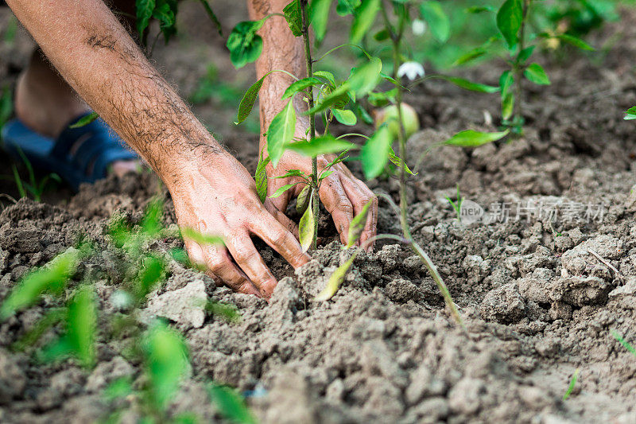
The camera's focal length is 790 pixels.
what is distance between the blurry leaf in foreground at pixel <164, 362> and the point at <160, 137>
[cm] 30.7 cm.
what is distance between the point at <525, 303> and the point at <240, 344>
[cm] 30.7 cm.
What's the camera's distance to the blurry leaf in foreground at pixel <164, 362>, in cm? 66.3 cm.
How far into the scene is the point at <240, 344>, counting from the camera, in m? 0.757 m.
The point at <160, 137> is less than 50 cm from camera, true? No.
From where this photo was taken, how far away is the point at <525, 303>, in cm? 84.0 cm.
